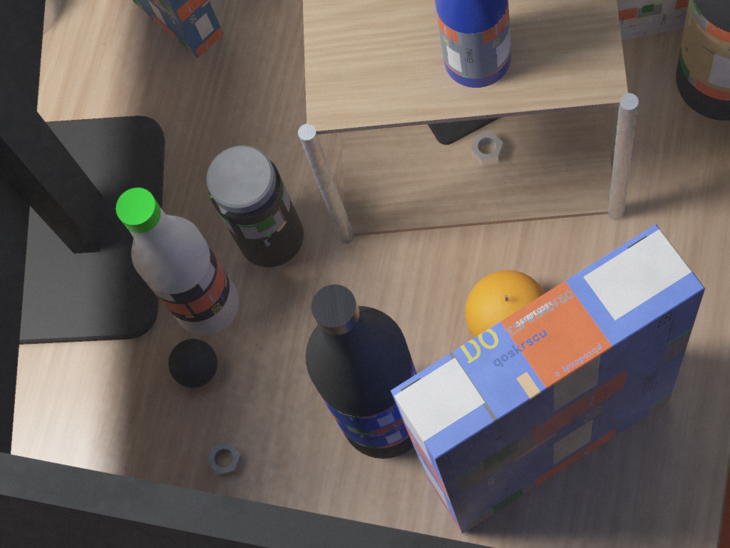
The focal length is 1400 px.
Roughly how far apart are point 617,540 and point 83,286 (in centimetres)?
52.3

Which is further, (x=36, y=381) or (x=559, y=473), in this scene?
(x=36, y=381)

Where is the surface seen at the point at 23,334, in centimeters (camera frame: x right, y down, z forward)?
(-30.8, 5.4, 126.1)

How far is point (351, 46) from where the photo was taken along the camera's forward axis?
1079 mm

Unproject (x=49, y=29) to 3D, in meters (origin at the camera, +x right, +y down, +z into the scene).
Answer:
(-0.311, -0.241, 1.377)

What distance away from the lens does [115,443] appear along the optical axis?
1226 millimetres

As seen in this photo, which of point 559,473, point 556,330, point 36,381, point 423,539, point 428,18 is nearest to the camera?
point 423,539

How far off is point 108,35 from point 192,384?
380mm

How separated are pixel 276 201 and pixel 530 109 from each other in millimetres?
235

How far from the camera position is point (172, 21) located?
1301 millimetres

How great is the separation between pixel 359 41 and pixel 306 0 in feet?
0.19

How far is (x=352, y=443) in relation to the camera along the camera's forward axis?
117.8cm

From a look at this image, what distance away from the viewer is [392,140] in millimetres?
1284

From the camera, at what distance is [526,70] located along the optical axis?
3.455ft

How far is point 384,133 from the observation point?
50.69 inches

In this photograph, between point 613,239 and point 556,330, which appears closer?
point 556,330

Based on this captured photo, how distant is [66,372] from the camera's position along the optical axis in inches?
49.38

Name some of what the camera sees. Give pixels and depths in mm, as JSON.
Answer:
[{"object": "jar", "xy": [254, 205], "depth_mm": 1136}, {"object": "nut", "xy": [484, 140], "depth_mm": 1264}]
